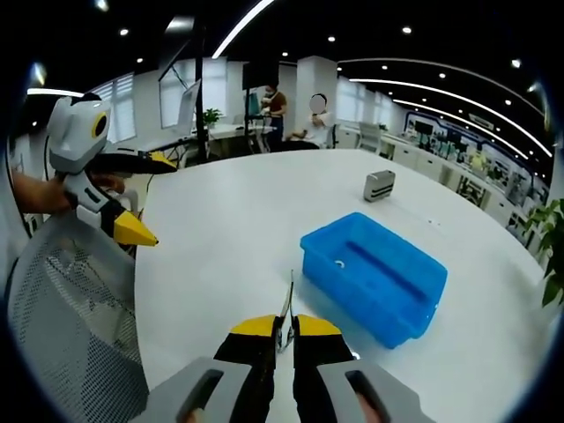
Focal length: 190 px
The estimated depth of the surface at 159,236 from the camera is 28.4 centimeters.
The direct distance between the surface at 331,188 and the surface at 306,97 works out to 445.4 centimeters.
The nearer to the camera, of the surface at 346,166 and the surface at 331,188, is the surface at 331,188.
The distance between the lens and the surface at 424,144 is 370.8 centimeters.
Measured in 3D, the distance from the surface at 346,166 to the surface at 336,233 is 50.2 centimeters.
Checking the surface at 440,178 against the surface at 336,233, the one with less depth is the surface at 336,233.
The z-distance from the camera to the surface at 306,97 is 374.0 centimeters.
